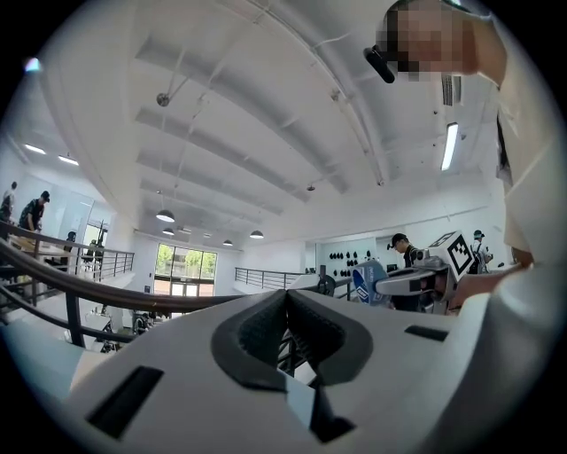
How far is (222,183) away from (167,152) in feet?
6.521

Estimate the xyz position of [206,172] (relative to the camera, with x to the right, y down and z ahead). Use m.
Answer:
(-2.438, -1.678, 3.685)

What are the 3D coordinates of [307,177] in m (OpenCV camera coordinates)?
(0.704, -1.474, 3.921)

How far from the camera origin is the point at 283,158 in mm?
3215

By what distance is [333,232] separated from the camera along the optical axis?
14.079 ft

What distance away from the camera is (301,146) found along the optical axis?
2676 millimetres

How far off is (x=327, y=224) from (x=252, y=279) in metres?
4.443

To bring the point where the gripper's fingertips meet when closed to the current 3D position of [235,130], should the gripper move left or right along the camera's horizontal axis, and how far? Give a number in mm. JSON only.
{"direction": "left", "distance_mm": 1075}

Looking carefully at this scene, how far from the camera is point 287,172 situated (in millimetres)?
3752

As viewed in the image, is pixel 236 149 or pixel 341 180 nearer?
pixel 236 149

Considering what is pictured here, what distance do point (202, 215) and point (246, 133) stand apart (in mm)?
4684

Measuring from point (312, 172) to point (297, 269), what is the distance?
352.3cm

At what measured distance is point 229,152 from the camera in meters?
3.027

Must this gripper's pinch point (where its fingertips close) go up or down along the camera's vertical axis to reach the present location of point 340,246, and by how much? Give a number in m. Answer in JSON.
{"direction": "down", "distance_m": 0.852}

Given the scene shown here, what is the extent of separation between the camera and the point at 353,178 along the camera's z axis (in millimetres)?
3548

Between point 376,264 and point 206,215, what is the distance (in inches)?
261.33

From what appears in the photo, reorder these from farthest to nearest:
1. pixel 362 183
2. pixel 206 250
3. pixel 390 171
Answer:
1. pixel 206 250
2. pixel 362 183
3. pixel 390 171

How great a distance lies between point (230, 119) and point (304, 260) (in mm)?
5023

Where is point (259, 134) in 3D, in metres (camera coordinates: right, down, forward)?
(-0.555, -1.989, 2.545)

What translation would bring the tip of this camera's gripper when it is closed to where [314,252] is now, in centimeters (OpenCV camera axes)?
(130.0, 112.3, 572.7)

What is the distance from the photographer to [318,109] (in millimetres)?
1861

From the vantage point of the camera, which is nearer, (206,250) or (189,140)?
(189,140)

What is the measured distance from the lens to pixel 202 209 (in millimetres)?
5282

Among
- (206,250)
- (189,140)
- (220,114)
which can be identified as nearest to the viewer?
(220,114)

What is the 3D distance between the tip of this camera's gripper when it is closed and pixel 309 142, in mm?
3172

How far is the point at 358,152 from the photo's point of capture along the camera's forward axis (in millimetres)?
2618

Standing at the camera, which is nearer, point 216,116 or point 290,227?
point 216,116
